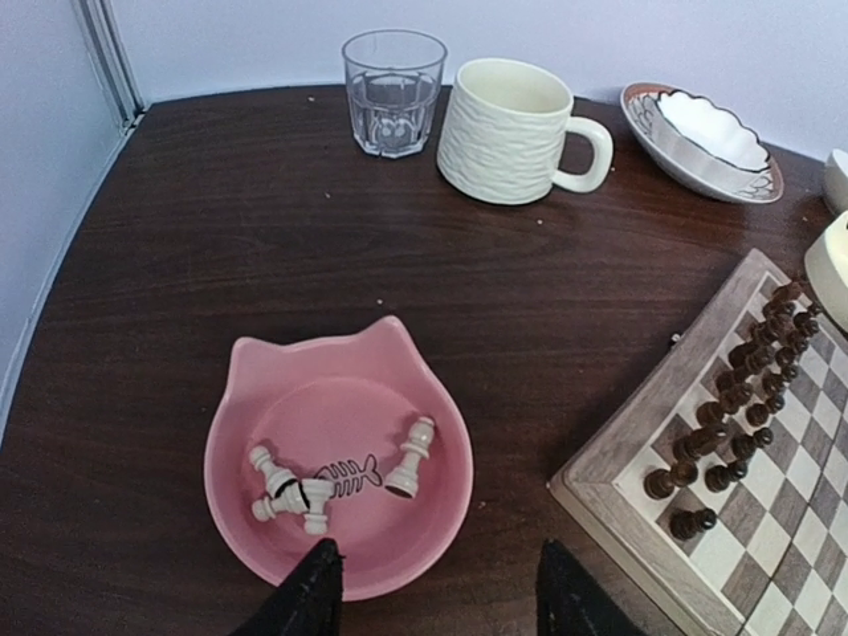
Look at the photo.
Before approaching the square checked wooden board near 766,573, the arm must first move 19.0 centimetres right and 11.7 centimetres down.
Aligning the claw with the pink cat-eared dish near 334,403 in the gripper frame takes 5.8 centimetres left and 4.7 centimetres down.
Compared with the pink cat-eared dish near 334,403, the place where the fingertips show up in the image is lower.
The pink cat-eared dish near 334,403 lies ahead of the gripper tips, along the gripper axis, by 13.6 centimetres.
